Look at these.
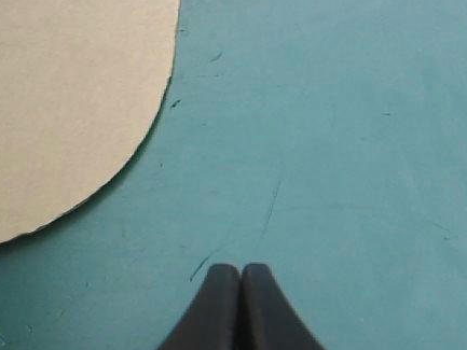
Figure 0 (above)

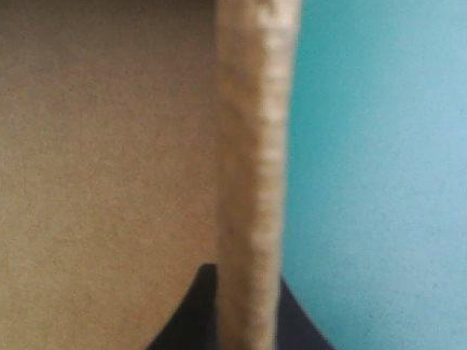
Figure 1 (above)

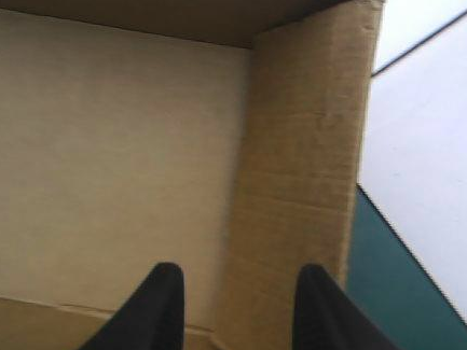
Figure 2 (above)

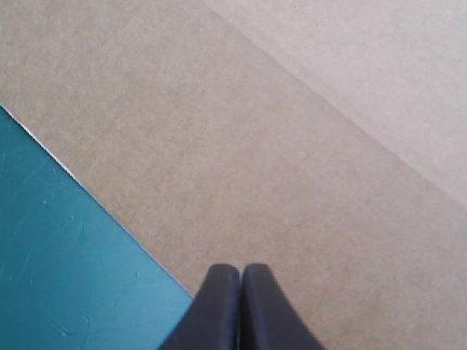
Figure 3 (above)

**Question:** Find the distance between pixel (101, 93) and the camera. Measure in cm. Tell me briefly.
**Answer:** Roughly 25.2 cm.

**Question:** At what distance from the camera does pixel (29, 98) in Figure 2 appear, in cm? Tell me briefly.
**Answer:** 33.4 cm, roughly.

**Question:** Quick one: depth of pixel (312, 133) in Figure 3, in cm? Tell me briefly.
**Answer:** Approximately 24.5 cm.

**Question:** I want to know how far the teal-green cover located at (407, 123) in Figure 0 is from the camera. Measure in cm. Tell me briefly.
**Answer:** Somewhere near 25.6 cm.

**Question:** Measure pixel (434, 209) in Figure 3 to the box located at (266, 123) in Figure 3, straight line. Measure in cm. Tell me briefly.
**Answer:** Roughly 8.3 cm in a straight line.

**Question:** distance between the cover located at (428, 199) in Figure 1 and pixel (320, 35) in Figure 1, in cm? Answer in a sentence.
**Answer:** It comes to 18.1 cm.

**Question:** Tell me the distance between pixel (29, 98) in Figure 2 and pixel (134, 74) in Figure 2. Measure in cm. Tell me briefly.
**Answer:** Roughly 6.7 cm.

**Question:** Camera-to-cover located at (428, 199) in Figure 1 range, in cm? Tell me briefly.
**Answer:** Maybe 39.6 cm.

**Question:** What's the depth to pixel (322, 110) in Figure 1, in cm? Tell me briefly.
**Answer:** Around 45.0 cm.

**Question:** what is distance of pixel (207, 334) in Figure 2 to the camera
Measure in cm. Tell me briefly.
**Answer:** Looks like 32.3 cm.

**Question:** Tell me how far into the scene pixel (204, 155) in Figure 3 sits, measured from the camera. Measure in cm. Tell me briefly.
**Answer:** 24.2 cm.

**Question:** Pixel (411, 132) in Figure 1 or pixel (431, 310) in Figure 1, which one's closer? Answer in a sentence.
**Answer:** That would be pixel (431, 310) in Figure 1.

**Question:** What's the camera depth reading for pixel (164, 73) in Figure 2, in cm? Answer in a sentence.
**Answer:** I'd say 33.4 cm.

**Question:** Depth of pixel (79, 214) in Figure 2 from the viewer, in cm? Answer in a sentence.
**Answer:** It's roughly 33.0 cm from the lens.

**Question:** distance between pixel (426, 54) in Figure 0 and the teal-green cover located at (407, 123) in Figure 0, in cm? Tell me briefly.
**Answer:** roughly 4.3 cm

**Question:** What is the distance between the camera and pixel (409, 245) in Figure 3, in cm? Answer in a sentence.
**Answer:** The depth is 22.8 cm.

